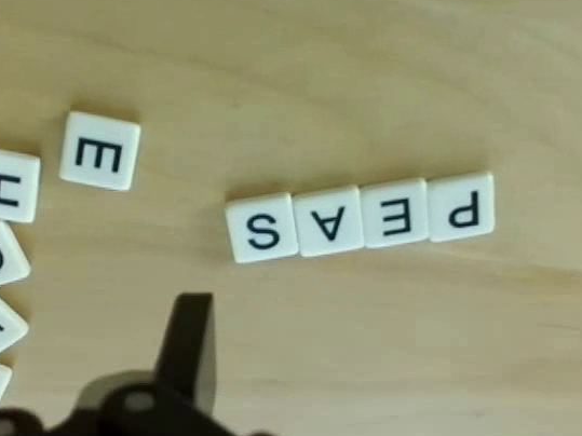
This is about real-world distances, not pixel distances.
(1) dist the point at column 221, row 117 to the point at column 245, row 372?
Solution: approx. 0.085 m
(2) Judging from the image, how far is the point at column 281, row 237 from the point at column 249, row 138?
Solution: approx. 0.030 m
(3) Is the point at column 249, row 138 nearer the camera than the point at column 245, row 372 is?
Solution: yes
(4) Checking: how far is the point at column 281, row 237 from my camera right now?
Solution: approx. 0.223 m
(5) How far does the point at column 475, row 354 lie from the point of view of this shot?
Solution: approx. 0.255 m
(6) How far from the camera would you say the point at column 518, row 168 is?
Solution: approx. 0.226 m
